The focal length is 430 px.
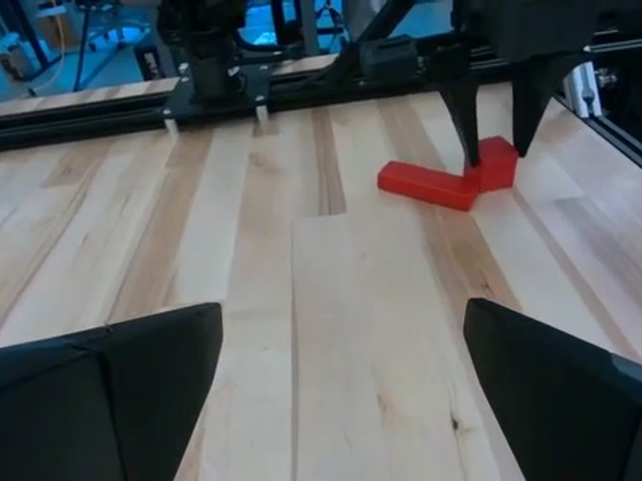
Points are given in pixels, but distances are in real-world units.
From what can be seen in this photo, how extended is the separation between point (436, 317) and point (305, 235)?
0.380ft

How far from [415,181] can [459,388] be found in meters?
0.172

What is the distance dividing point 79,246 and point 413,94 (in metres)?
0.386

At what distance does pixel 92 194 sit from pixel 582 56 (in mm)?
411

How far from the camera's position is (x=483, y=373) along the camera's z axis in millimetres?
99

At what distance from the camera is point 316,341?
0.249m

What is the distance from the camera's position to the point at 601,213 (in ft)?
1.020

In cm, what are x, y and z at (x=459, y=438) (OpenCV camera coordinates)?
(6.3, 9.1, 19.9)

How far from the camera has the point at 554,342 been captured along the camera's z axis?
80mm

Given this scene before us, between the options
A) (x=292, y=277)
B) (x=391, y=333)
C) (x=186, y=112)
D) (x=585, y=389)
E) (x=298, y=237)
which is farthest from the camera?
(x=186, y=112)

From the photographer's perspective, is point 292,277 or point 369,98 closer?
point 292,277

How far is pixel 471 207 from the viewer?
1.087ft

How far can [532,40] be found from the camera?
22.6cm

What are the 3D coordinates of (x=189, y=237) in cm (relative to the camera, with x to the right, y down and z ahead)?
(-10.5, -0.3, 33.9)

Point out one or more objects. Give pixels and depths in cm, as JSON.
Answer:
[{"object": "cube", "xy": [494, 166], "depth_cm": 33.3}, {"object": "long block", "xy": [427, 186], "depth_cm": 33.6}]

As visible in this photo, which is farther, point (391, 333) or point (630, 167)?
point (630, 167)

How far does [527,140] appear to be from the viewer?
1.058ft

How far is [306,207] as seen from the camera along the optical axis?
0.352 metres
